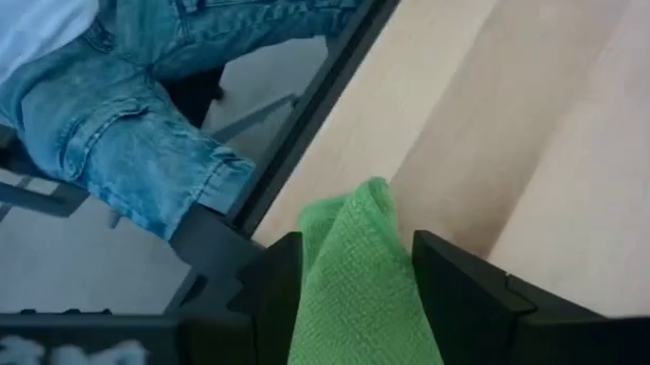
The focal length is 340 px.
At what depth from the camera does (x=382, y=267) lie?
0.118 meters

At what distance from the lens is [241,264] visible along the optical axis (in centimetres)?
15.3

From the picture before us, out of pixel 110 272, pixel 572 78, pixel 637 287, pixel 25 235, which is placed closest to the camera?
pixel 637 287

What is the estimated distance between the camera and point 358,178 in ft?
0.504

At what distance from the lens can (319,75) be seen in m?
0.179

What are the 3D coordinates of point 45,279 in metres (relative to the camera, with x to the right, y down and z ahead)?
(-1.010, 0.352, 1.203)

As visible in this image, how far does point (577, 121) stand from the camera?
5.15 inches

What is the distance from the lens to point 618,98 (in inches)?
5.07

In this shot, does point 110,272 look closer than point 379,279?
No

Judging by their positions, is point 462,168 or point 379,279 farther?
point 462,168

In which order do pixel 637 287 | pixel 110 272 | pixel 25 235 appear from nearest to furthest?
pixel 637 287 → pixel 110 272 → pixel 25 235

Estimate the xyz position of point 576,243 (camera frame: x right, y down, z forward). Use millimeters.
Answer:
(89, 21, 119)

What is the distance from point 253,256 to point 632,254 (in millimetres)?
141

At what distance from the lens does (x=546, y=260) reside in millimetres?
120

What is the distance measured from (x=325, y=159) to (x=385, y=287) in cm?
6.8

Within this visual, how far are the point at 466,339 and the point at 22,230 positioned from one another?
5.794 ft

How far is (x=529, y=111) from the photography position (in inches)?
5.44

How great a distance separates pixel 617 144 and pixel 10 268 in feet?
5.891

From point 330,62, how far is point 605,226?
0.454ft

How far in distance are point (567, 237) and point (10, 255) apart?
1798 mm

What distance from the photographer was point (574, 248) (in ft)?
0.389

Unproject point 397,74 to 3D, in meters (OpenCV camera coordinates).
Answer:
(0.035, -0.052, 0.163)
